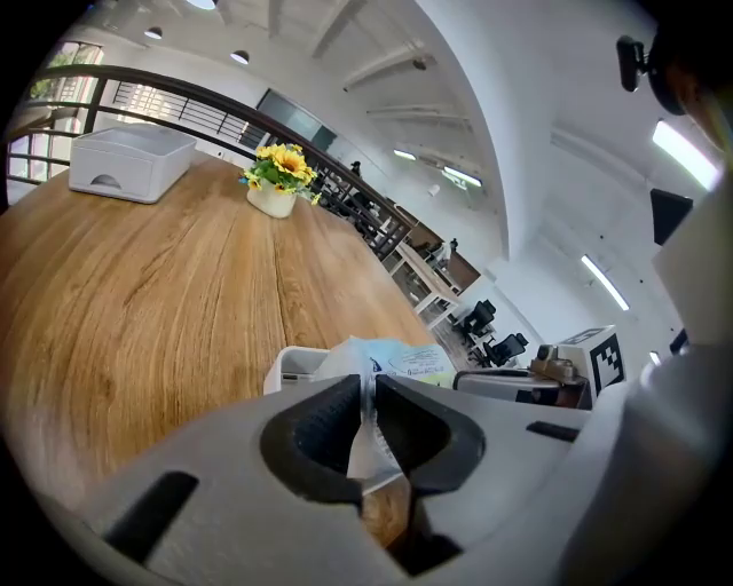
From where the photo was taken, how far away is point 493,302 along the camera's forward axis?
3655 mm

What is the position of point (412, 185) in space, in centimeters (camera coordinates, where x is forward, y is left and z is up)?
(517.7, -156.6, 353.7)

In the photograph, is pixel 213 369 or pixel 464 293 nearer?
pixel 213 369

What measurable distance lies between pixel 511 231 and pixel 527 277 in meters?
1.52

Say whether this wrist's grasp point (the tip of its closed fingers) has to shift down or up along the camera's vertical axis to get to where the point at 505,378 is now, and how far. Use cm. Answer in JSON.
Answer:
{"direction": "down", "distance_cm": 3.1}

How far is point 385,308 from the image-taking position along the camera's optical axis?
446mm

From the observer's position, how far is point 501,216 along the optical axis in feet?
7.27

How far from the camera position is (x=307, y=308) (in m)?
0.27

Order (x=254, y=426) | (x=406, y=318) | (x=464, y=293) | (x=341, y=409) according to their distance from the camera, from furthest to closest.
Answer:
(x=464, y=293)
(x=406, y=318)
(x=341, y=409)
(x=254, y=426)

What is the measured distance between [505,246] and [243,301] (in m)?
4.26

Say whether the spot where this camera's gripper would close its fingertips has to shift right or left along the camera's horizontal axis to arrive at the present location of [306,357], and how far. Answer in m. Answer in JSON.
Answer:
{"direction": "left", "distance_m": 0.064}

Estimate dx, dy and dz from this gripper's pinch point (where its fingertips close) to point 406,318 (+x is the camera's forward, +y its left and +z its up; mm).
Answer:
(378, -107, -27)

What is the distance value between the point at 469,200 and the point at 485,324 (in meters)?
3.42

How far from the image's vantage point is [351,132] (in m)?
4.50

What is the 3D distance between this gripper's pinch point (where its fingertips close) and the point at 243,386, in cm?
13.2

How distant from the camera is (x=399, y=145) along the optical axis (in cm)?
472.7

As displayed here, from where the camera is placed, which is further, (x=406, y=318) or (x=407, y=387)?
(x=406, y=318)

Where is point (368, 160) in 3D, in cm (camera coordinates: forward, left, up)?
(526.4, -7.1, 461.8)

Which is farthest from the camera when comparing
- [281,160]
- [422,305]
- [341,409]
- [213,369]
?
[422,305]

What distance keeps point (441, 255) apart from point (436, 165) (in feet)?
8.32

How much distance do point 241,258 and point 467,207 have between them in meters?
5.52

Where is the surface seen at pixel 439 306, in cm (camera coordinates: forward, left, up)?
(435.1, -192.8, -40.2)

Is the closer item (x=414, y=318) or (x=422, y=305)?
(x=414, y=318)

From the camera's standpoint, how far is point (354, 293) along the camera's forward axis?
1.299 ft

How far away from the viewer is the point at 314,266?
14.51 inches

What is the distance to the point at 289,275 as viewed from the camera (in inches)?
11.44

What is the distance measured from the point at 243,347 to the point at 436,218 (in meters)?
5.63
